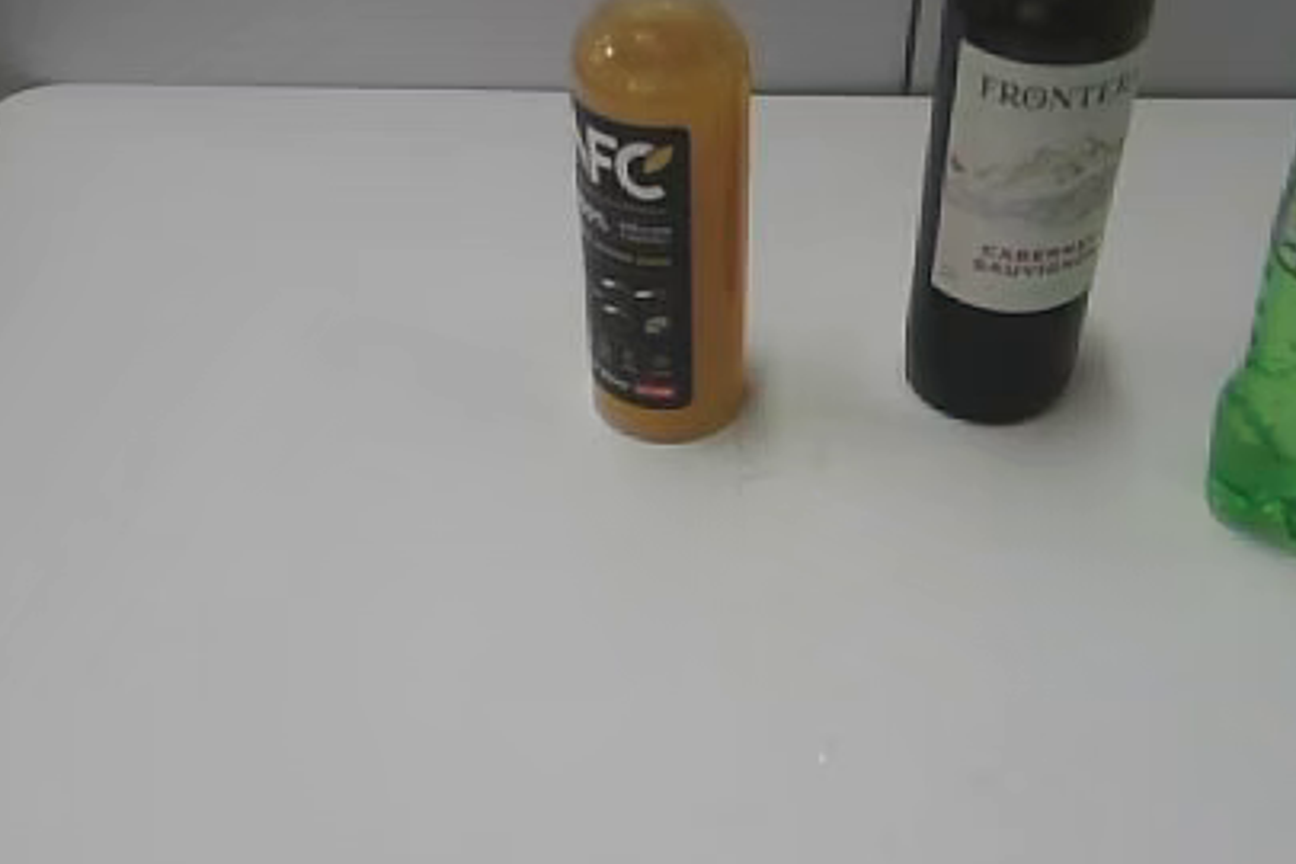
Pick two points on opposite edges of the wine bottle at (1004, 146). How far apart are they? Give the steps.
Real span ≈ 5.6 cm
Edges: (933, 136), (1117, 162)
Span in the image = √((1117 - 933)² + (162 - 136)²) = 186 px
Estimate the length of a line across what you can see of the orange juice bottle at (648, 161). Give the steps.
Real span ≈ 5.1 cm
Edges: (577, 161), (747, 161)
Span in the image = 747 - 577 = 170 px
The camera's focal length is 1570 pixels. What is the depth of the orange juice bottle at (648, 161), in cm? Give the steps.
Depth = focal length · real span / span in the image = 1570 · 5.1 / 170 = 47.1 cm
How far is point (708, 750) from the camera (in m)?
0.44
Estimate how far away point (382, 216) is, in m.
0.62
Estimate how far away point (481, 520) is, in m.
0.50
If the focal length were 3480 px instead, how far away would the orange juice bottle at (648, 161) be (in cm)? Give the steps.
Depth = focal length · real span / span in the image = 3480 · 5.1 / 170 = 104.4 cm
